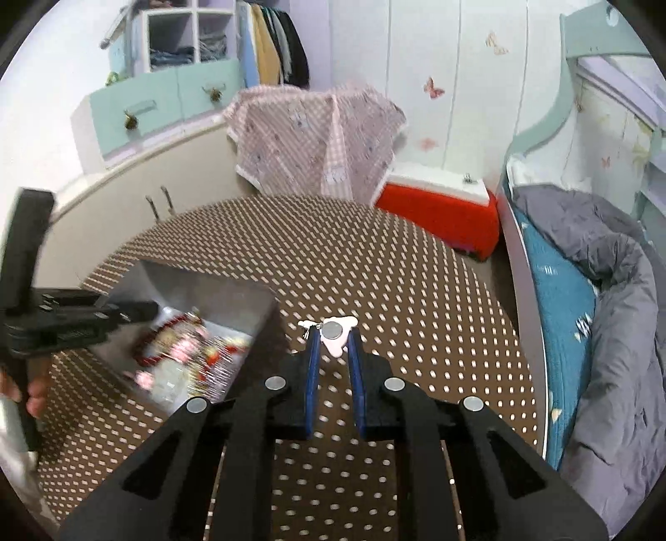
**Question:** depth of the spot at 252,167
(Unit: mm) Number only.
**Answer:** 1025

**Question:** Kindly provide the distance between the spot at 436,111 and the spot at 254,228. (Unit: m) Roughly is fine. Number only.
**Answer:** 1.38

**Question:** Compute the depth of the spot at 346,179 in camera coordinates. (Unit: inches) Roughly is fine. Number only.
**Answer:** 34

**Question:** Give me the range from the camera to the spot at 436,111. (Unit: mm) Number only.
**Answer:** 1165

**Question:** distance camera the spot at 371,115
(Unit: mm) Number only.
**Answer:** 1005

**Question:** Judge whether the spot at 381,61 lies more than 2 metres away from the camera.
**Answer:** no

